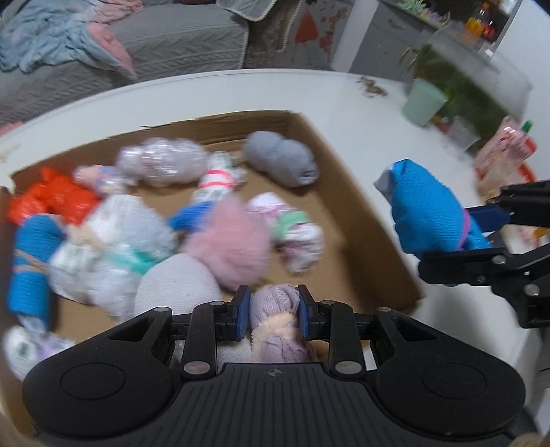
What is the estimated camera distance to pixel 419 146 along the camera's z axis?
0.385 metres

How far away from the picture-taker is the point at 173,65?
2.616ft

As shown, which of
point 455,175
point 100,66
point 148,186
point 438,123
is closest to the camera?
point 148,186

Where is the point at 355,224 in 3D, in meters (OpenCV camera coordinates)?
(0.072, -0.007, 0.221)

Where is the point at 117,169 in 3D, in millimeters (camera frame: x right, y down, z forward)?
(-139, -55, 190)

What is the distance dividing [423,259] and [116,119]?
36.2cm

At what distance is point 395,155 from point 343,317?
33.4 cm

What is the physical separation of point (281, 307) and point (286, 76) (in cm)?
42.1

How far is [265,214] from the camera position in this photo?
20.0cm

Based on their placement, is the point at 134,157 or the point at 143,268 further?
the point at 134,157

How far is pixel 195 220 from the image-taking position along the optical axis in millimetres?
164

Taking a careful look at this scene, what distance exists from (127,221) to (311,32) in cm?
150.2

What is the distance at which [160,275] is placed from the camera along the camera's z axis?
144 millimetres

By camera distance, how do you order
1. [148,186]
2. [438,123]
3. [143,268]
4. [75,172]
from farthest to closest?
[438,123] > [148,186] > [75,172] > [143,268]

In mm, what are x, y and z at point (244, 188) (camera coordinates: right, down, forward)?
(-29, -41, 239)

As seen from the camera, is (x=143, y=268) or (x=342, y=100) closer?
(x=143, y=268)

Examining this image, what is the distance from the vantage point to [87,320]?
146mm

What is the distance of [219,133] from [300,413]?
0.248 meters

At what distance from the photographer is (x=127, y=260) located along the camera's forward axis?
0.474 feet

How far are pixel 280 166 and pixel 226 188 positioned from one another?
5.5cm

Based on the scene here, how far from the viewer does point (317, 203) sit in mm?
253

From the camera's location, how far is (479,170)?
0.400 m

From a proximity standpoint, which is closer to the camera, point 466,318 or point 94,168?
point 94,168
